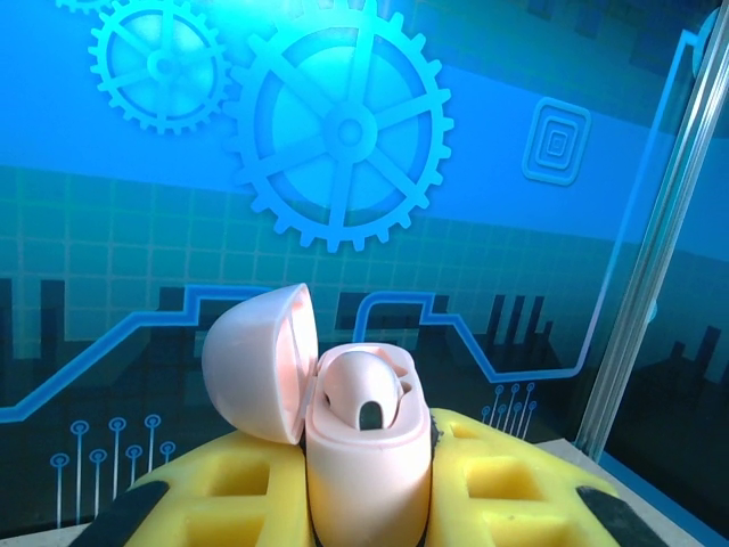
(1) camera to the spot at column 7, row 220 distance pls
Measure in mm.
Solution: 411 mm
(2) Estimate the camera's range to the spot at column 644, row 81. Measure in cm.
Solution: 69.3 cm
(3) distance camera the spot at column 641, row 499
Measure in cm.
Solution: 73.0 cm
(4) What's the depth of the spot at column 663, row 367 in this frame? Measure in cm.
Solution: 78.1 cm
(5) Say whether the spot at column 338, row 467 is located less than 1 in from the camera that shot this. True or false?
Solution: False
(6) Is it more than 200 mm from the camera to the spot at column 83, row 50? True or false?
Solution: True
